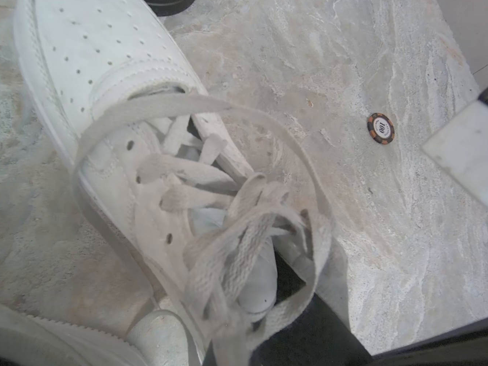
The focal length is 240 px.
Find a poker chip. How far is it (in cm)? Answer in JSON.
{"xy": [381, 128], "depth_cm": 30.6}
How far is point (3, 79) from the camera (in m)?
0.191
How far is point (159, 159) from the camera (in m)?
0.105
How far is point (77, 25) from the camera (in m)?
0.121
